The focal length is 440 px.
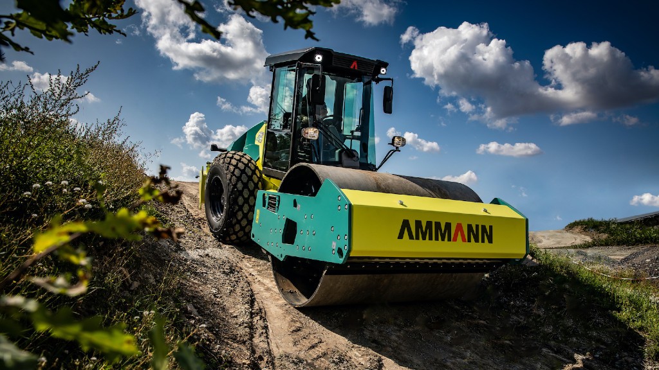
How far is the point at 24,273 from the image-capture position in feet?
8.91

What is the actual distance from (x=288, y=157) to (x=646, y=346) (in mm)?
4467

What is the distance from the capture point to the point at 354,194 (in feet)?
12.1

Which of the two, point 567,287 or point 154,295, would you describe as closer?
point 154,295

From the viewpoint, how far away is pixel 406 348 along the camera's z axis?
3955 mm

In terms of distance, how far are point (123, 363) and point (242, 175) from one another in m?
3.77

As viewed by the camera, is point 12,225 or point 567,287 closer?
point 12,225

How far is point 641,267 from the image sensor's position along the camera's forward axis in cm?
754

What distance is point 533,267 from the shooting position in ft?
20.1

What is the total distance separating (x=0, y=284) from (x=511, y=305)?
208 inches

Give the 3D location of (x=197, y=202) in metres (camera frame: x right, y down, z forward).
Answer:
(-2.66, 0.34, 8.92)

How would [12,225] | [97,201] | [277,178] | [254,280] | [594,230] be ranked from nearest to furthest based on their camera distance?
[12,225], [97,201], [254,280], [277,178], [594,230]

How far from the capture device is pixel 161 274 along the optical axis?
4.02 meters

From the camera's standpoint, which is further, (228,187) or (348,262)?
(228,187)

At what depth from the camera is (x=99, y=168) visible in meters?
4.56

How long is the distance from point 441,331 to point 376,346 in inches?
34.2

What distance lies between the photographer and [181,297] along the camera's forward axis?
3.84 m

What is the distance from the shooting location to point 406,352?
3871 millimetres

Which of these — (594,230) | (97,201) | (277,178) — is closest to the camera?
(97,201)

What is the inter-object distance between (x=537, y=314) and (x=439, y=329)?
54.9 inches

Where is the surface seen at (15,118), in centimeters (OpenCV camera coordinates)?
(-259, -55, 363)

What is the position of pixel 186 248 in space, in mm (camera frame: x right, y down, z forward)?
(-1751, 779, 5418)

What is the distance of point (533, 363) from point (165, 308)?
324cm
